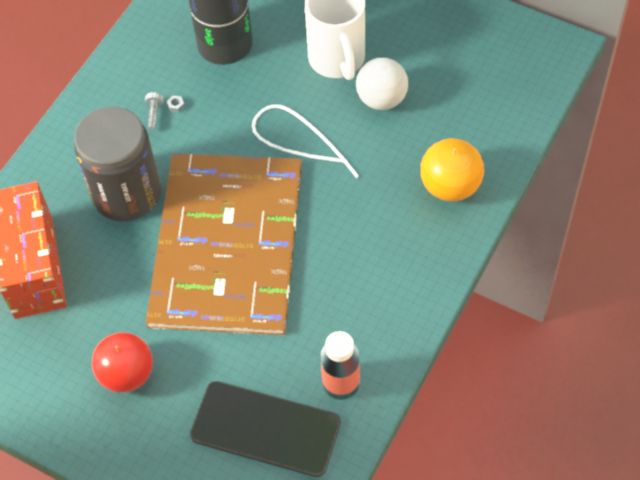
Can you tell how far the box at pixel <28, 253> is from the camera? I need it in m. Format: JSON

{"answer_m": 1.51}

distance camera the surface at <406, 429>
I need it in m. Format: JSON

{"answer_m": 2.41}

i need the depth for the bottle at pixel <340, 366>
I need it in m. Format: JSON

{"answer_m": 1.42}

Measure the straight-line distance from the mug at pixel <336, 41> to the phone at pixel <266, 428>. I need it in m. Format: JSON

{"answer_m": 0.51}

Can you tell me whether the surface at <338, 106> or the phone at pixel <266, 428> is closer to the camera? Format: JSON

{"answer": "phone at pixel <266, 428>"}

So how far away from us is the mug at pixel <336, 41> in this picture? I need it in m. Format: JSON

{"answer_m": 1.65}

